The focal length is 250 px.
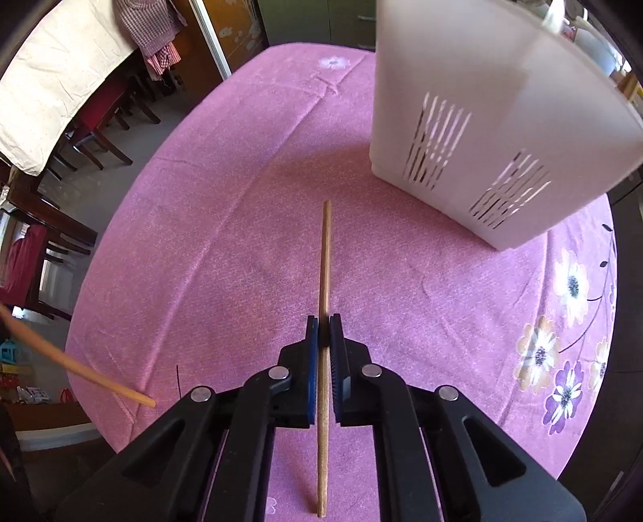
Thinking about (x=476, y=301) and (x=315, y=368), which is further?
(x=476, y=301)

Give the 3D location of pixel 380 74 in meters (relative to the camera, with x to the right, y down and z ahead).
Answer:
(0.031, -0.097, 0.095)

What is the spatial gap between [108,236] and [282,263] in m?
0.22

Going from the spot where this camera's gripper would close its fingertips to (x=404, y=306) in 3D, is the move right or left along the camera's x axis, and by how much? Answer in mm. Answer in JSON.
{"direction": "right", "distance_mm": 57}

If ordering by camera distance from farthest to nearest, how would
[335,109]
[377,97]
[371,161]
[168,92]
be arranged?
[168,92] → [335,109] → [371,161] → [377,97]

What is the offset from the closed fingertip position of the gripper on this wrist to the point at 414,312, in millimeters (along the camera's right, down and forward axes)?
(64, -5, 28)

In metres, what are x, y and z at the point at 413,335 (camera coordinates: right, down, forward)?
(0.063, 0.047, 0.152)

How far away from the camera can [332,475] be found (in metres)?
0.13

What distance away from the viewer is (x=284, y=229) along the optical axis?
0.597 feet

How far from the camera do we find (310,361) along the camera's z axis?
86 millimetres

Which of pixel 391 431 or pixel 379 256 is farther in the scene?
pixel 379 256

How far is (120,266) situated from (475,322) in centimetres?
31.8

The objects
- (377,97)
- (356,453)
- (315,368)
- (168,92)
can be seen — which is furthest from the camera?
(168,92)

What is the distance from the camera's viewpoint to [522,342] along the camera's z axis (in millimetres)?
139

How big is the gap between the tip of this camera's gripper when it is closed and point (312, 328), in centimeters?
1.9

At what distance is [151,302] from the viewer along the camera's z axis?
177 millimetres

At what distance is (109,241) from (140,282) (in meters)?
0.08

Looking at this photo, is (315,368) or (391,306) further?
(391,306)

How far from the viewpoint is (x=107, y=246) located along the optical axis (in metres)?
0.20

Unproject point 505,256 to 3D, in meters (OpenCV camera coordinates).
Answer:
(0.152, -0.007, 0.160)

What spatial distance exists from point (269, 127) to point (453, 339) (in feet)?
0.81

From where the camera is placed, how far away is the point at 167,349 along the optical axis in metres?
0.17

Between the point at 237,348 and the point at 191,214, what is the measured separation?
0.401 ft

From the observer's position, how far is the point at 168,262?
0.18 meters

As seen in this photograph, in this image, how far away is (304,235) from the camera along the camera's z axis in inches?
7.05

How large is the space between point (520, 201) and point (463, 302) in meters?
0.08

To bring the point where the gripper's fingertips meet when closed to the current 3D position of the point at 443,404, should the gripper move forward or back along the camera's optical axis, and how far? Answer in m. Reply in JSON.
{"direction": "back", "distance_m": 0.070}
